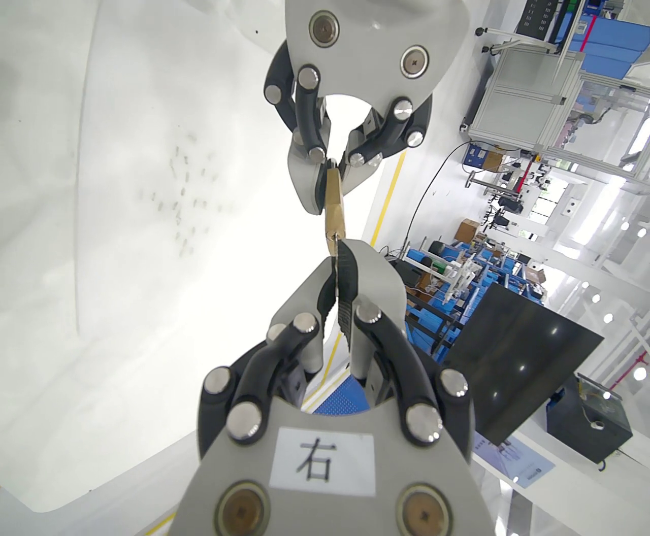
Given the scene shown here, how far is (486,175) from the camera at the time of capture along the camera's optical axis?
13.719ft

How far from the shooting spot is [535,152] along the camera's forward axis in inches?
93.56

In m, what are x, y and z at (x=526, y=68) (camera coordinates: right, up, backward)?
(2.021, 1.911, -2.257)

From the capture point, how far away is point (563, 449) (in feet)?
6.310

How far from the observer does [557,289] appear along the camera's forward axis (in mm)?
4455

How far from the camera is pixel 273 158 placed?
0.285 m

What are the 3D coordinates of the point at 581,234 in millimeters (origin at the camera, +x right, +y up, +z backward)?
(4785, 470, -4296)

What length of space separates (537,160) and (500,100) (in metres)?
0.749

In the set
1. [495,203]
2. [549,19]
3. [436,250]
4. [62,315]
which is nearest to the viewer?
[62,315]

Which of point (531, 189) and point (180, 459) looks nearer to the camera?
point (180, 459)

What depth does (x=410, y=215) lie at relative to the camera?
2.852m

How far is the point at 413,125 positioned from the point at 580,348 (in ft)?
7.307

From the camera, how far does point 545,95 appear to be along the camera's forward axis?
7.267 ft

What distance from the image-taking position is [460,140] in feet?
9.659

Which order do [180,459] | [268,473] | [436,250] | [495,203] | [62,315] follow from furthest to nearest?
[495,203] → [436,250] → [180,459] → [62,315] → [268,473]

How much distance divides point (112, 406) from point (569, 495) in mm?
3379

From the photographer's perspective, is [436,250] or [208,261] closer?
[208,261]

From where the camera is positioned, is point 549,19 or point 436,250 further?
point 436,250

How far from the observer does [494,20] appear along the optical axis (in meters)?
2.223

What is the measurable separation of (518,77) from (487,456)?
3.635 meters

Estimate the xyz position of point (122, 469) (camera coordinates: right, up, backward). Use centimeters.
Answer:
(-30.8, -31.9, -34.1)

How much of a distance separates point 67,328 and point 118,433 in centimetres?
19.9

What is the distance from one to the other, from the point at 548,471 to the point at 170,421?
10.155ft
